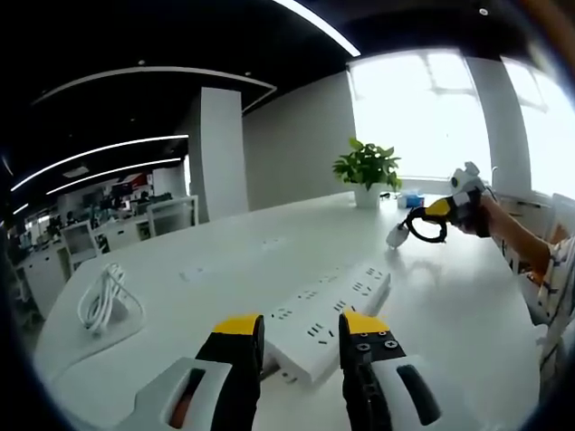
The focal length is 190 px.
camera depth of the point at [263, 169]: 3.52 m
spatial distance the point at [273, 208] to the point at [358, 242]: 0.74 m
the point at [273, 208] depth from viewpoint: 1.13 m
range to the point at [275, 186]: 3.39 m
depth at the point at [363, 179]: 0.84 m
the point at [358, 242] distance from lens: 0.44 m
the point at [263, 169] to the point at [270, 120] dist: 0.94 m
